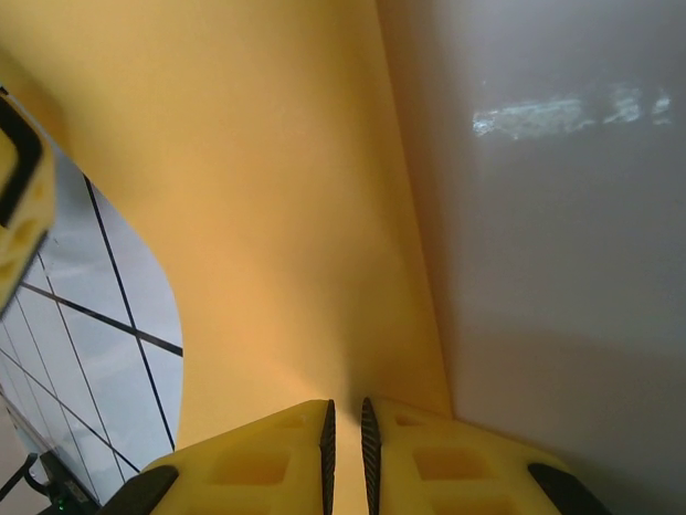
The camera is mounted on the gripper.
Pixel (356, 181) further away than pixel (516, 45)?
yes
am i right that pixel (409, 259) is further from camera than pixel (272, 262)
no
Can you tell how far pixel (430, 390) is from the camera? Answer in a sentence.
The camera is separated from pixel (430, 390) by 0.078 m.
